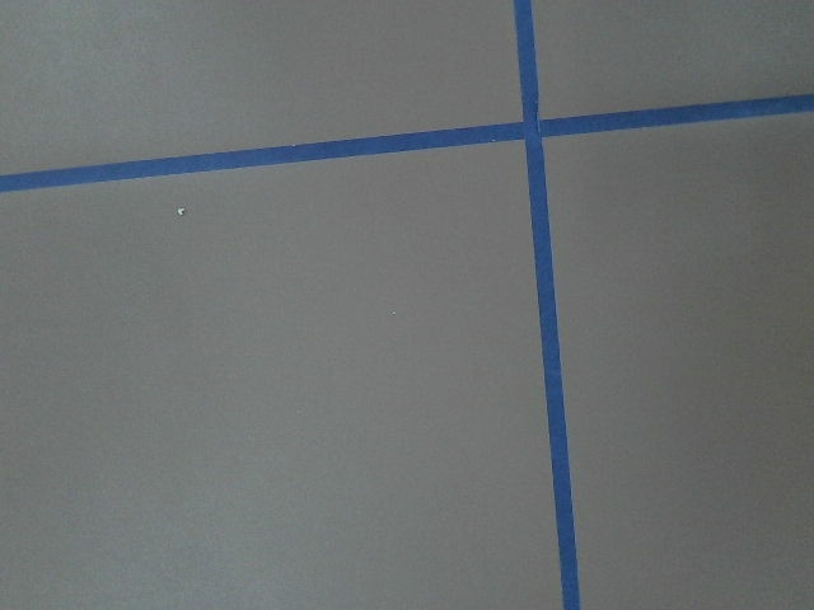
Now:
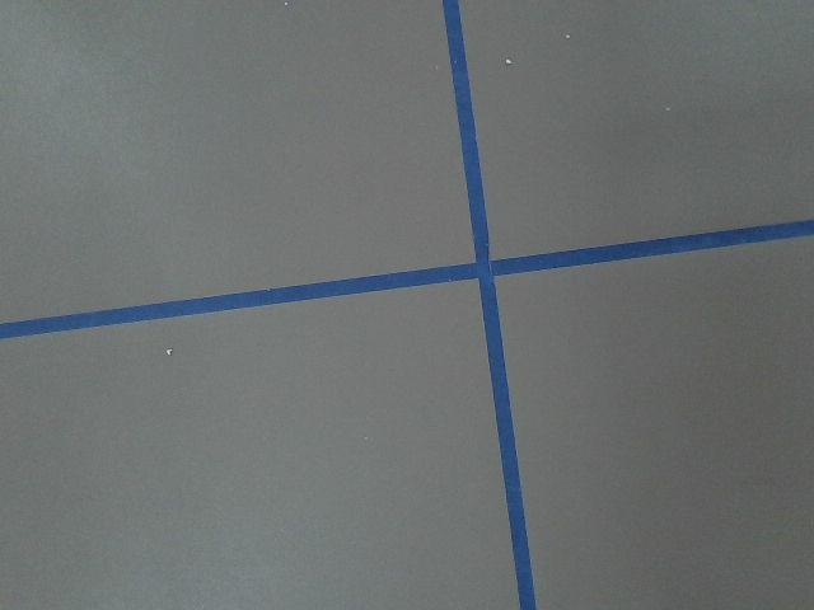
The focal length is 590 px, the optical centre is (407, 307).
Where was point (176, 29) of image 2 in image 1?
out of view
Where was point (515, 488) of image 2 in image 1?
[554, 371]
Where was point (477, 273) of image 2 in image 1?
[524, 134]
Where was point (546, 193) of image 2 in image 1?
[603, 47]
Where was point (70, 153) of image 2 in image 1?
out of view
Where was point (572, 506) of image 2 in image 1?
[616, 392]
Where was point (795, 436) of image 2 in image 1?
out of view
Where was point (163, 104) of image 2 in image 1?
out of view
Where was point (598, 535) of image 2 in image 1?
[642, 425]
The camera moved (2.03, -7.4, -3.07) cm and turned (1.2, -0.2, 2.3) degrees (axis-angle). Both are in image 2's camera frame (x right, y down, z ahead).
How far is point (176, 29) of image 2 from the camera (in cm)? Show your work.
Match in image 1: out of view, so can't triangulate
Depth by eye ≈ 38.0 cm
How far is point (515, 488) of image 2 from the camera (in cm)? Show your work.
Match in image 1: (554, 371)
Lens distortion: small
With the camera's turn undone = (554, 371) rotated by (-1.2, 0.2, -2.3) degrees = (559, 378)
Shift in y = 378 - 488 = -110 px
Pixels from centre = 378 - 307 = 71 px
Depth = (focal length × move down - pixels from centre × move ahead) / shift = (590 × (-7.4) - 71 × (-3.07)) / (-110) = (-4366 - (-217.97)) / (-110) = -4148.03 / (-110) = 37.7 cm
